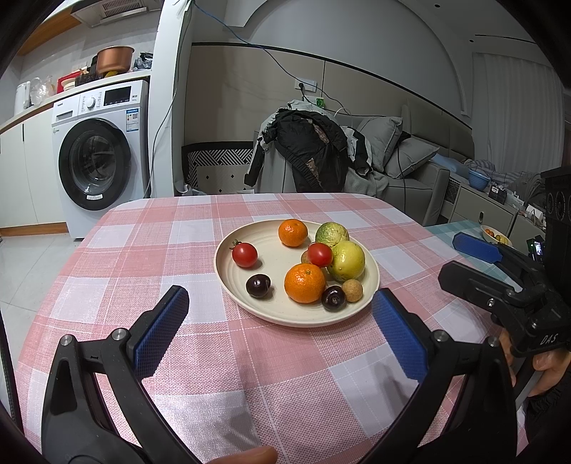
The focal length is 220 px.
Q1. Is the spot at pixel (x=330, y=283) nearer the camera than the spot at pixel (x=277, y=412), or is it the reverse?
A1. the spot at pixel (x=277, y=412)

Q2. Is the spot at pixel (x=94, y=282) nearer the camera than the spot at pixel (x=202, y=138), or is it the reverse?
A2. the spot at pixel (x=94, y=282)

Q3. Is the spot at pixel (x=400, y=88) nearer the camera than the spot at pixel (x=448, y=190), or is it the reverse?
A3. the spot at pixel (x=448, y=190)

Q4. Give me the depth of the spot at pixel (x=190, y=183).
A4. 1.49 m

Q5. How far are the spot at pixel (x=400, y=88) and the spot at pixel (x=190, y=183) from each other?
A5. 2.15 m

